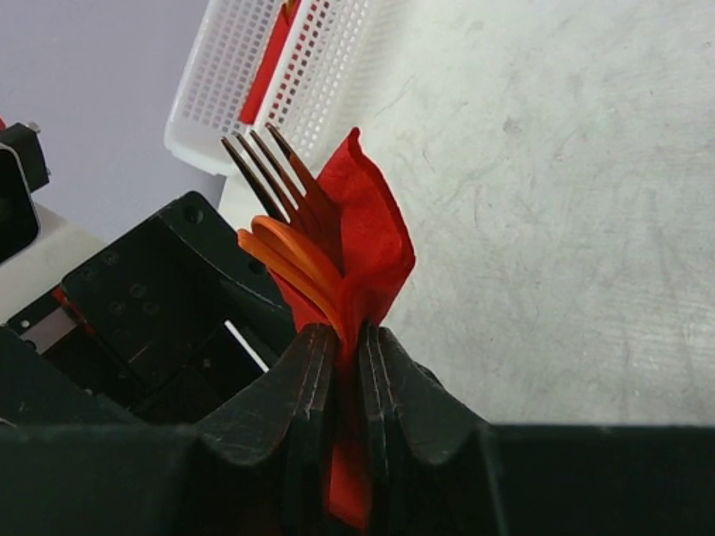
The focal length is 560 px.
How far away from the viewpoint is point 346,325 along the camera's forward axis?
0.415ft

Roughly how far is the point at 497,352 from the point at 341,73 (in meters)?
0.38

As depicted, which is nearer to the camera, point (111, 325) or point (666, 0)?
point (111, 325)

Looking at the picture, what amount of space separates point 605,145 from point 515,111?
0.287 feet

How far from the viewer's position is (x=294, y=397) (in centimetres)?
9.1

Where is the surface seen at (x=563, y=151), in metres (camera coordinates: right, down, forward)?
(0.150, -0.085, 0.403)

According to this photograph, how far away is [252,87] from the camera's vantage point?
757 mm

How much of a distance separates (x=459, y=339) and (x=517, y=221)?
0.10 meters

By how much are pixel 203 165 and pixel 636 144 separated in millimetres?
446

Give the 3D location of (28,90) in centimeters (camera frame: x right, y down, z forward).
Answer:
(-40.1, -21.7, 66.1)

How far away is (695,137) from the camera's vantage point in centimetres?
33.6

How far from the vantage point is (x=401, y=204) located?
1.698 feet

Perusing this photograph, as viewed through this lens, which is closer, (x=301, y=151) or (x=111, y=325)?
(x=111, y=325)

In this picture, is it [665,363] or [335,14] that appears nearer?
[665,363]

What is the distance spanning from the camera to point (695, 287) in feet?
1.04

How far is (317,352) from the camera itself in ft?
0.38

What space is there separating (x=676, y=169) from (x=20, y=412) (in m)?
0.36

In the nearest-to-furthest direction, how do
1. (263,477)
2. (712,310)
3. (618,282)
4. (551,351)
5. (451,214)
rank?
(263,477) → (712,310) → (618,282) → (551,351) → (451,214)

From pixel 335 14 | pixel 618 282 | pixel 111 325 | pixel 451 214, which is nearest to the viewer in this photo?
pixel 111 325

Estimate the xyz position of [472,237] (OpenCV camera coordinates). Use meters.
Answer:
(0.092, -0.025, 0.447)

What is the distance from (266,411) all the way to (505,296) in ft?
1.15

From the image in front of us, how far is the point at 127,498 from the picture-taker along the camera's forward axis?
3.1 cm

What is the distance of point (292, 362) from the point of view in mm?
110
